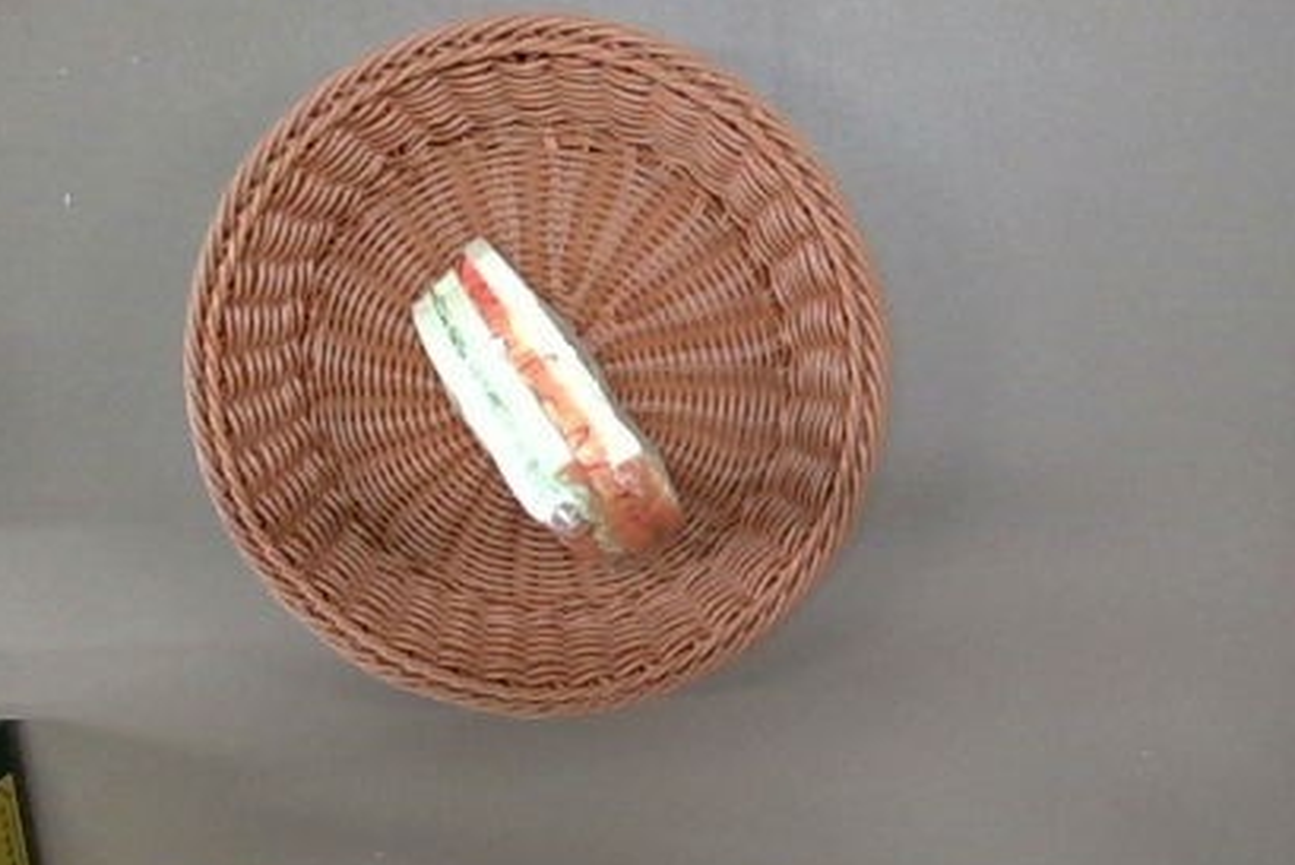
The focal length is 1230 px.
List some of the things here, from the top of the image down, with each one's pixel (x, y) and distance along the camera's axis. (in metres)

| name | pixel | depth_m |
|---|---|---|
| brown wicker basket | [720, 280] | 0.554 |
| wrapped sandwich | [520, 381] | 0.455 |

